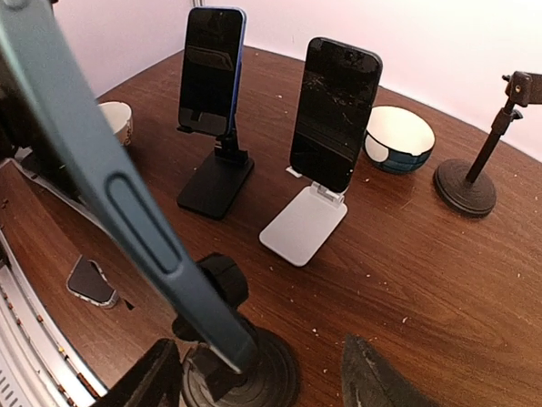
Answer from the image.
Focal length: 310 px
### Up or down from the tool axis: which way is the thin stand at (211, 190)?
down

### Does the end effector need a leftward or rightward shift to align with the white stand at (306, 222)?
right

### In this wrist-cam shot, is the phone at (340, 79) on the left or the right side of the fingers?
right

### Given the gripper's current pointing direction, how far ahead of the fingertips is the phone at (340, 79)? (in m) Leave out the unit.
0.208

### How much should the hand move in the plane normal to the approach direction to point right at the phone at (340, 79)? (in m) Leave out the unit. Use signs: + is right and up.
0.072, 0.074

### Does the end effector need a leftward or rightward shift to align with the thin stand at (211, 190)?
left

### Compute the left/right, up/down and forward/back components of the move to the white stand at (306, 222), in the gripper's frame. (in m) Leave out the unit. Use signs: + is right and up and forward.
0.060, -0.101, 0.264

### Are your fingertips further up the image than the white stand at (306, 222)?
no

